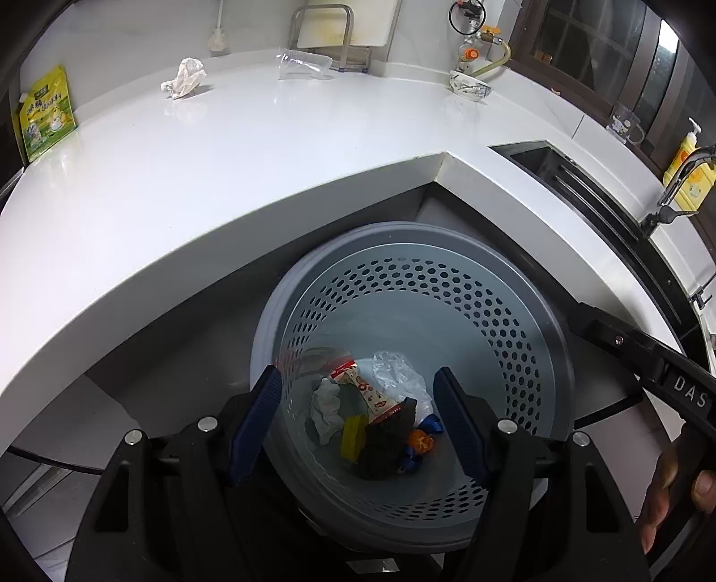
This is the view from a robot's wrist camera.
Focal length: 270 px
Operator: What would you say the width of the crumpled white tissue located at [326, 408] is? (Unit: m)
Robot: 0.042 metres, roughly.
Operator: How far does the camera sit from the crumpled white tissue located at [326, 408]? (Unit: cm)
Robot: The crumpled white tissue located at [326, 408] sits about 36.7 centimetres away.
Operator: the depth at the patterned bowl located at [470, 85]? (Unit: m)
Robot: 0.458 metres.
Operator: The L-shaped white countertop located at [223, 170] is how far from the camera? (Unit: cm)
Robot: It's about 14.7 centimetres away.
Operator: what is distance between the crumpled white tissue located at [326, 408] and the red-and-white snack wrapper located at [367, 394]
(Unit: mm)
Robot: Roughly 63 millimetres.
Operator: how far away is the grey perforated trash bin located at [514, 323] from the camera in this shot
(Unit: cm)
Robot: Somewhere near 25.4 centimetres.
